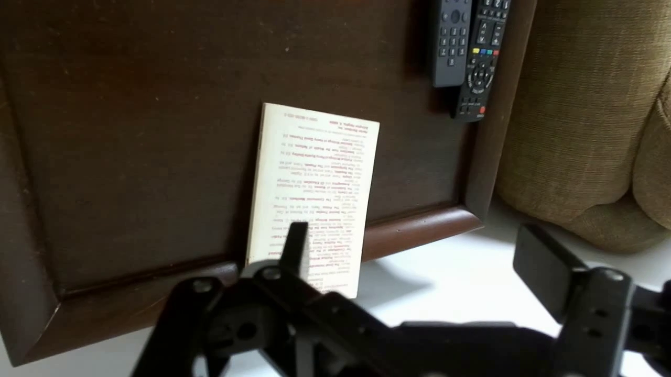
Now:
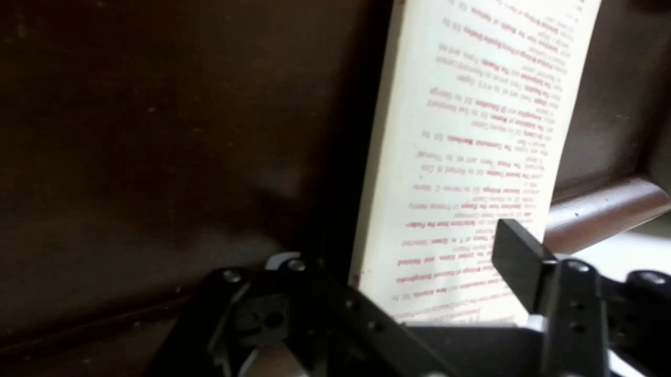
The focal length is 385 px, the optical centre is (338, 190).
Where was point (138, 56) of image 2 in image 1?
[156, 178]
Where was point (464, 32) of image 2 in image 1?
[292, 154]
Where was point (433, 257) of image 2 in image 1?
hidden
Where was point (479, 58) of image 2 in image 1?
[303, 163]
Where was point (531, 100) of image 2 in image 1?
[340, 176]
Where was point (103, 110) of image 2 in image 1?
[143, 197]
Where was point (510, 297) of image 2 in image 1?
[342, 274]
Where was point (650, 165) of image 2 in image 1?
[465, 199]
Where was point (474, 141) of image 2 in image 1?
[305, 198]
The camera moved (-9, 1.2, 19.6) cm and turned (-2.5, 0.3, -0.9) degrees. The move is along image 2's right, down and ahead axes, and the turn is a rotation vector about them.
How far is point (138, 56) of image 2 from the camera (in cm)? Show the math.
Same point in image 1: (156, 178)
Lens distortion: small
Without the rotation = (156, 178) rotated by (2.5, -0.3, 0.9) degrees = (153, 158)
Disparity in y = 158 - 56 = 102 px
Pixels from centre = 158 - 190 = -32 px
Depth = (focal length · move down - pixels from centre · move ahead) / disparity = (385 · 1.2 - (-32) · 19.6) / 102 = (462 - (-627.2)) / 102 = 1089.2 / 102 = 10.7 cm
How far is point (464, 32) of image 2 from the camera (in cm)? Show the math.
Same point in image 1: (292, 154)
Lens distortion: small
Without the rotation = (292, 154) rotated by (2.5, -0.3, 0.9) degrees = (290, 136)
Disparity in x = 290 - 464 = -174 px
Pixels from centre = 290 - 338 = -48 px
Depth = (focal length · move right - pixels from centre · move ahead) / disparity = (385 · (-9) - (-48) · 19.6) / (-174) = (-3465 - (-940.8)) / (-174) = -2524.2 / (-174) = 14.5 cm
